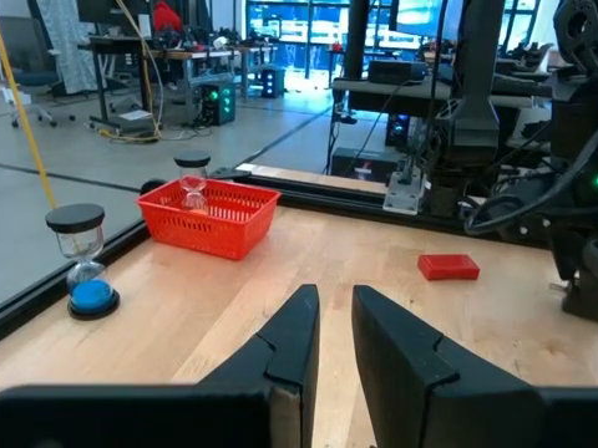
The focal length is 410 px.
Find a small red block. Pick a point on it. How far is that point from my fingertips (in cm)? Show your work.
Where the fingertips would meet: pixel (333, 299), depth ≈ 11.0 cm
Small red block: pixel (440, 266), depth ≈ 46.6 cm
Ahead = object depth − fingertip depth = 46.6 − 11.0 = 35.6 cm
Right of the fingertips ≈ 15.7 cm
Down from the fingertips ≈ 2.5 cm
Distance = √(ahead² + right² + down²) = √(35.6² + 15.7² + 2.5²) = 39.0 cm
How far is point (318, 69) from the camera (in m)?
4.658
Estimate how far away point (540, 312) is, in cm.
41.8
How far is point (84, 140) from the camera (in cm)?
380.5
